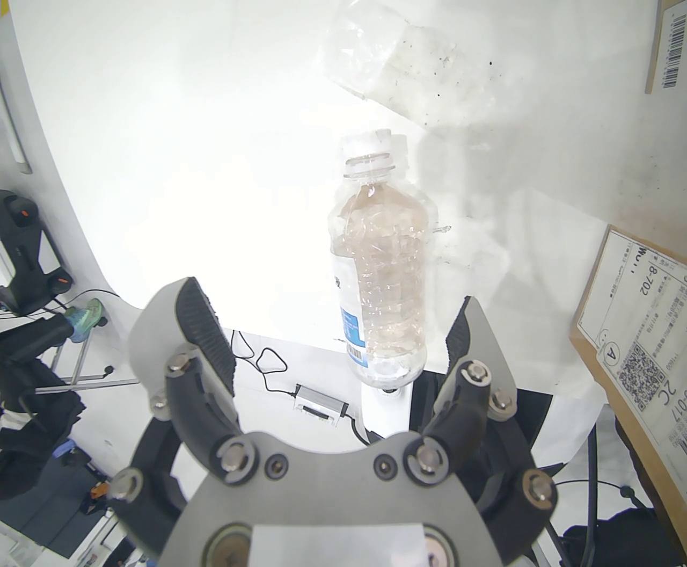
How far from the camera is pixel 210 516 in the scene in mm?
51

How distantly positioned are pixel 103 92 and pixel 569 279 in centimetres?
42.9

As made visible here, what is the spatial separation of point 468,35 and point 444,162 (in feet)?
0.229

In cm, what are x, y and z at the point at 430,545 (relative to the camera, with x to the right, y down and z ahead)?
(1.9, 5.1, 4.6)

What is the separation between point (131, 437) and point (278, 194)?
3.342 metres

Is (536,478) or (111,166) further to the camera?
(111,166)

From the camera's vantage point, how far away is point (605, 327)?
0.157 m

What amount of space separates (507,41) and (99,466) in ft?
17.243

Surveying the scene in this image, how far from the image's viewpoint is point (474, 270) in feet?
0.659

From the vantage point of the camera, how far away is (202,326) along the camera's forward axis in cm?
10.3

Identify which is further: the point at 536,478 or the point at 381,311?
the point at 381,311

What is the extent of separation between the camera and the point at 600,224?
16.1cm

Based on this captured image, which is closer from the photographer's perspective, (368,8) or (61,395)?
(368,8)

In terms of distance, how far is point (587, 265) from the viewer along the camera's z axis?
17.5cm

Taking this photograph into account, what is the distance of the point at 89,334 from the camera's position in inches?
61.87

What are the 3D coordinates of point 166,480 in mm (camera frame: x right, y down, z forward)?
(-46, 54, 66)

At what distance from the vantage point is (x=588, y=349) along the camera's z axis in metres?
0.171
